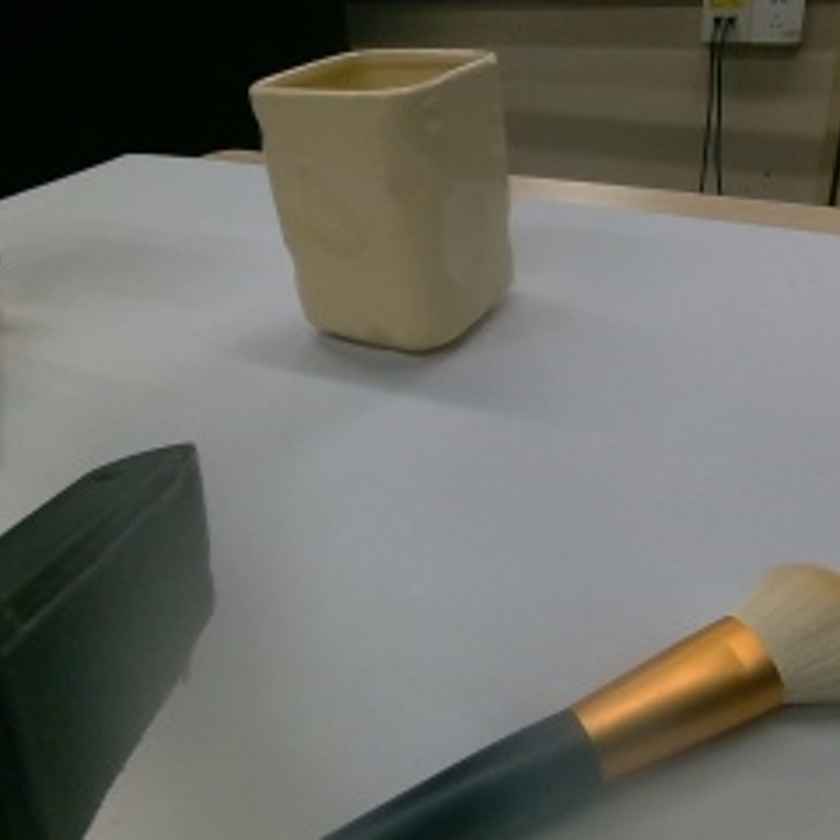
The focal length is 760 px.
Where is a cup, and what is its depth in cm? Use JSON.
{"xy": [379, 117], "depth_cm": 26.8}
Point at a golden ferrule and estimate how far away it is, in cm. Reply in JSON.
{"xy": [705, 687], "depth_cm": 16.9}
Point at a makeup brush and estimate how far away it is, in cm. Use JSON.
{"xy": [803, 649], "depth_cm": 17.1}
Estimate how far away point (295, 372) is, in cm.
32.7
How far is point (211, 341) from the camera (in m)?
0.357
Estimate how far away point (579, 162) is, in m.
1.620
